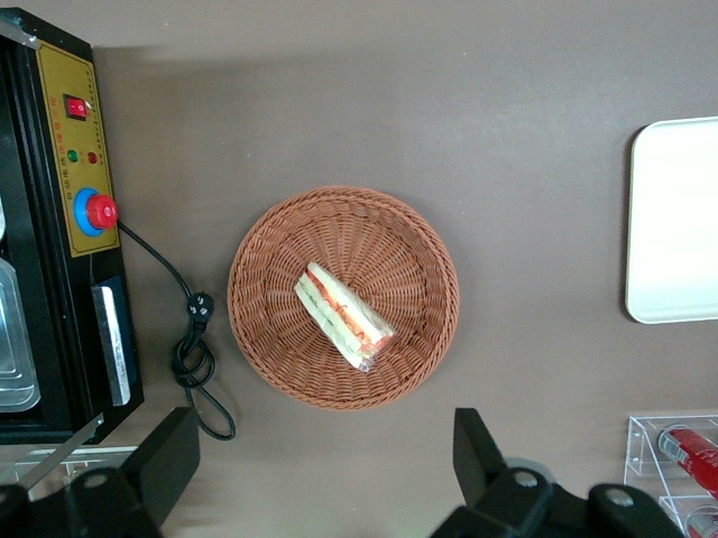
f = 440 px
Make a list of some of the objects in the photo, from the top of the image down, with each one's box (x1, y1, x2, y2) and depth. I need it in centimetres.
1. black machine: [0, 8, 144, 444], 48.9 cm
2. white tray: [626, 118, 718, 324], 57.6 cm
3. brown wicker basket: [228, 186, 459, 410], 57.1 cm
4. wrapped sandwich: [295, 262, 394, 372], 49.6 cm
5. clear plastic bin: [624, 415, 718, 532], 64.4 cm
6. red soda can: [659, 425, 718, 499], 57.7 cm
7. clear plastic bin: [0, 446, 137, 501], 64.6 cm

